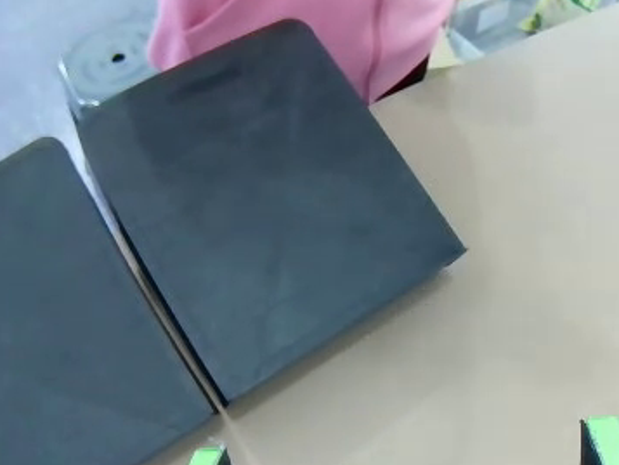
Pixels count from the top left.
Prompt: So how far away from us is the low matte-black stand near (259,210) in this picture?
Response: Close to 469 mm.

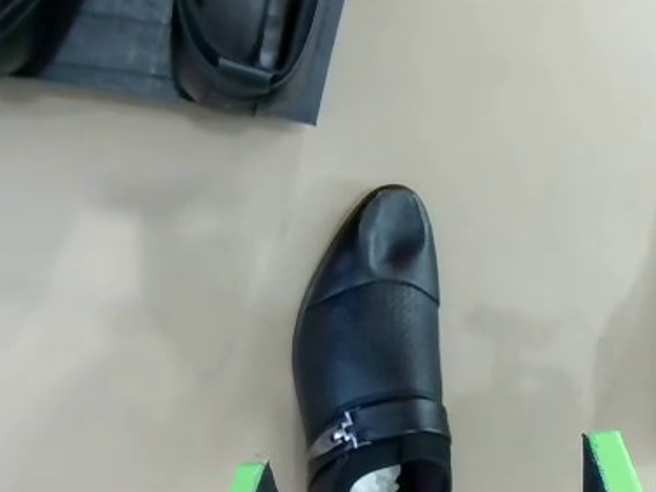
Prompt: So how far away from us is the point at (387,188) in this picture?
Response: Close to 422 mm.

